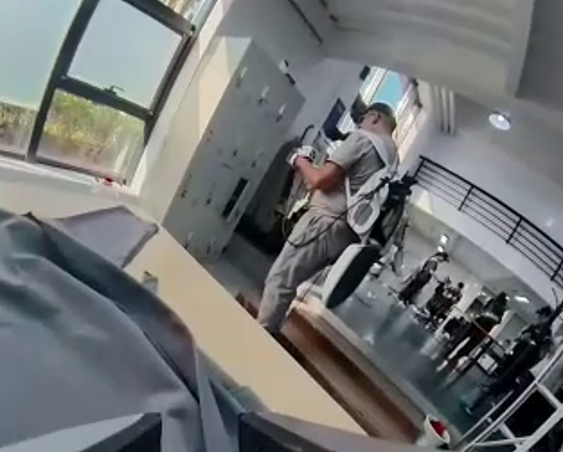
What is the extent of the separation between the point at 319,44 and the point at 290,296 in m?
2.80

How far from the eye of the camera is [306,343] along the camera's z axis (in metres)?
2.08

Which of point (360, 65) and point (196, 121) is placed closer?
point (196, 121)

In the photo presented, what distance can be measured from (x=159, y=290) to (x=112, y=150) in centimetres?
225.0

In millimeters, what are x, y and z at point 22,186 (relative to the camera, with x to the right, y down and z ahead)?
(-559, -122, 436)

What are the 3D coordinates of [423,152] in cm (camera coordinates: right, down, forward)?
(390.0, -205.8, 759.4)

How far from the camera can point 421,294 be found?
479.9 cm

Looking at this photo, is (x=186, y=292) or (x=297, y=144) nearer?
(x=186, y=292)

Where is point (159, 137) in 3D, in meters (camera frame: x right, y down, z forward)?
(-0.981, -0.785, 2.138)

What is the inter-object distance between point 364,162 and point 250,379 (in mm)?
1395

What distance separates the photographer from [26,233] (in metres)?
0.25

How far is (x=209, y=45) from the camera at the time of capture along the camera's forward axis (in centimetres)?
201.6

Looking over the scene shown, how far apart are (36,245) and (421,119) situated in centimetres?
828.9

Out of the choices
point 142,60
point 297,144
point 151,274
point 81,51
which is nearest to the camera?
point 151,274

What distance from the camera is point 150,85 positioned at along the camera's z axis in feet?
6.86

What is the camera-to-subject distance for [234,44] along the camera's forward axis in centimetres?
186.8

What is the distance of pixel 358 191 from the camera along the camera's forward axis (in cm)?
155.4

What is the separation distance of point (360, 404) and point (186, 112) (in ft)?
8.20

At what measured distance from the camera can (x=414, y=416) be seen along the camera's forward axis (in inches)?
67.31

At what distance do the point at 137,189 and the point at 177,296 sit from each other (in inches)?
82.40

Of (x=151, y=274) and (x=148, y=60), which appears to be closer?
(x=151, y=274)

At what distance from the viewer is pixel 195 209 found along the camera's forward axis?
2128mm

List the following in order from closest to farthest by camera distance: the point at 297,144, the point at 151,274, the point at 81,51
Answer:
the point at 151,274, the point at 81,51, the point at 297,144
